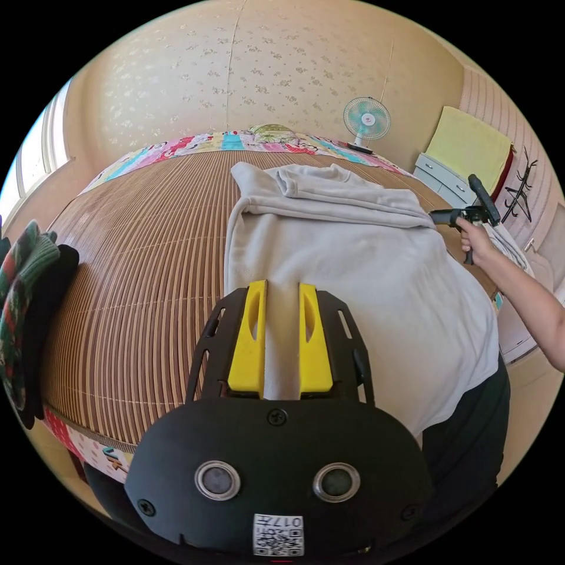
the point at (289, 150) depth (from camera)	29.1 inches
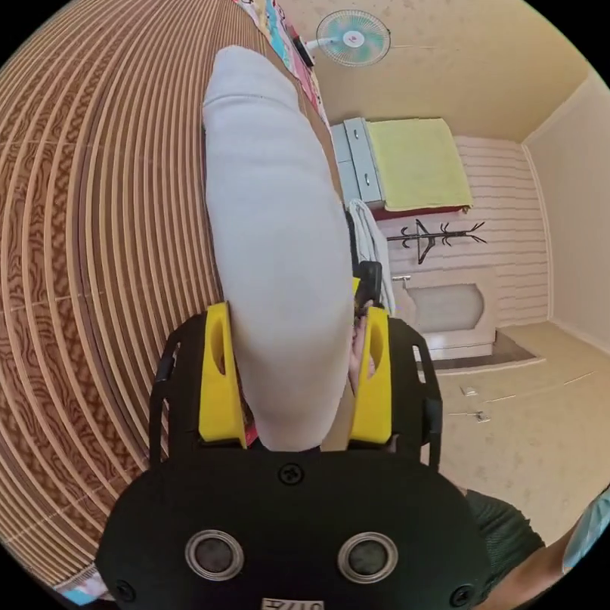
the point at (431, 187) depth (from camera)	78.2 inches
